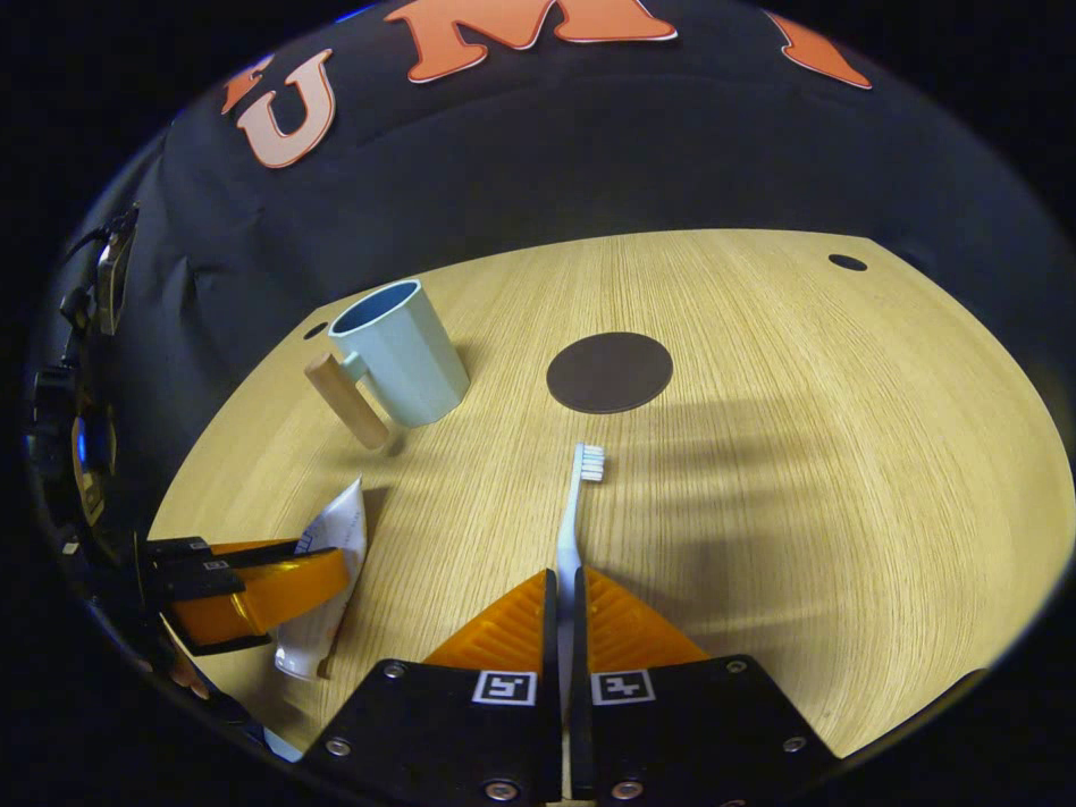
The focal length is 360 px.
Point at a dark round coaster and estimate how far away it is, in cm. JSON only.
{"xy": [608, 372], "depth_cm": 24.7}
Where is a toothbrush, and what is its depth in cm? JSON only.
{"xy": [588, 461], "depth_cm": 19.0}
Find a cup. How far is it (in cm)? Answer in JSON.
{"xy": [387, 333], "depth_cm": 19.5}
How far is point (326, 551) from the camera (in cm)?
15.0
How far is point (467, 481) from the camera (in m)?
0.207
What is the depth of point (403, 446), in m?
0.243
